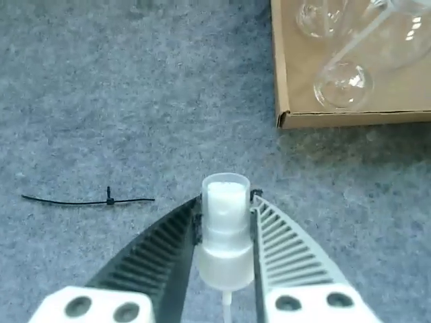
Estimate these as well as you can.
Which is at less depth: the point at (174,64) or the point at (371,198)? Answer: The point at (371,198).
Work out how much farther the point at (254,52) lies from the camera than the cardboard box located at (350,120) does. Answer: Approx. 37 mm.
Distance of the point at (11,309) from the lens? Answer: Approx. 232 mm.
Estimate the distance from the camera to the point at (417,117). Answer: Approx. 187 mm.
